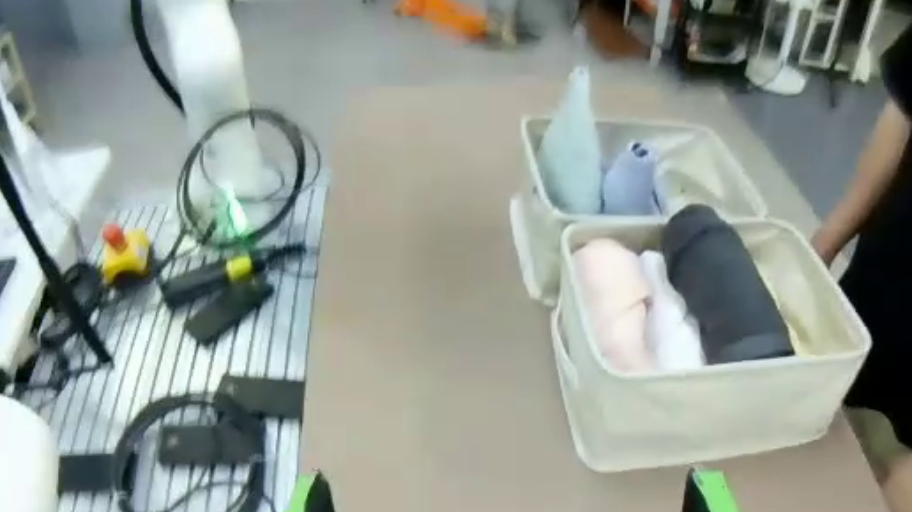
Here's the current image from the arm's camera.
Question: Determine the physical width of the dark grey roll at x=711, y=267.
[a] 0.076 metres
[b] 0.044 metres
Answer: [a] 0.076 metres

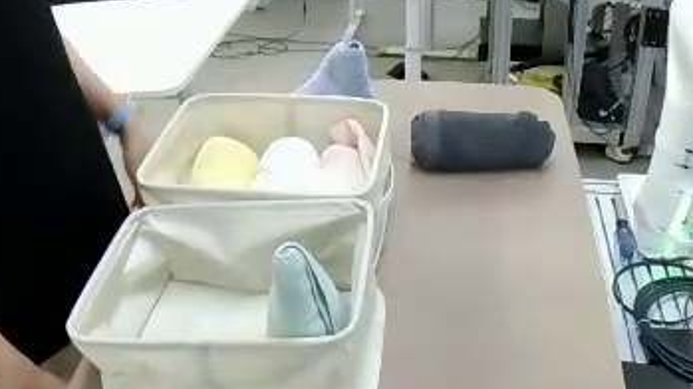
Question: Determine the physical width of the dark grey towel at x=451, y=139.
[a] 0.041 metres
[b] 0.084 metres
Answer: [b] 0.084 metres

